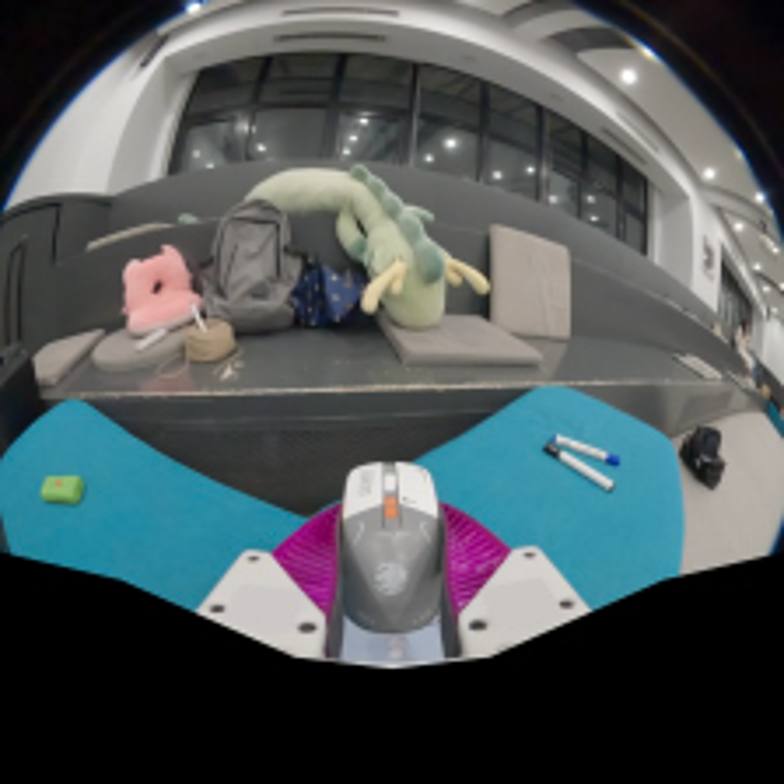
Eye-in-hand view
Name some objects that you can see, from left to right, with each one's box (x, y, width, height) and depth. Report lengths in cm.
- pink neck pillow: [122, 245, 81, 91], 79.9 cm
- gray backpack: [200, 200, 101, 132], 82.3 cm
- green dragon plush toy: [245, 164, 245, 165], 87.0 cm
- dark blue bag: [290, 259, 78, 70], 91.6 cm
- gray seat cushion: [378, 315, 164, 49], 91.8 cm
- gray seat cushion: [490, 224, 80, 116], 116.9 cm

